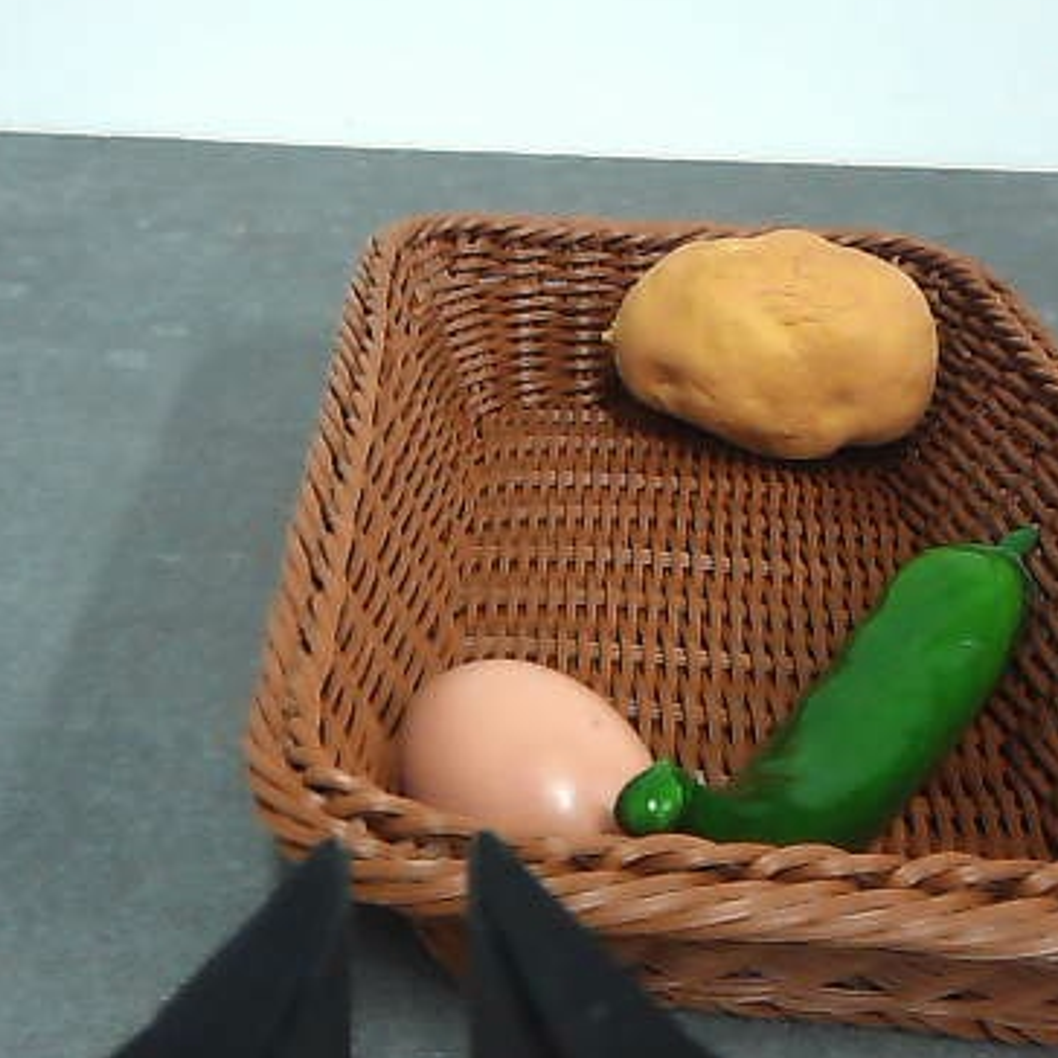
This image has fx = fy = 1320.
gripper opening for the orange-yellow rounded fruit at (786, 341) ... 2.5 inches
length of the orange-yellow rounded fruit at (786, 341) ... 3.6 inches
est. distance the pale egg at (515, 748) to the orange-yellow rounded fruit at (786, 341) ... 7.2 inches
Euclidean distance the green pepper at (864, 739) to the wicker basket at (559, 492) ... 5.7 inches
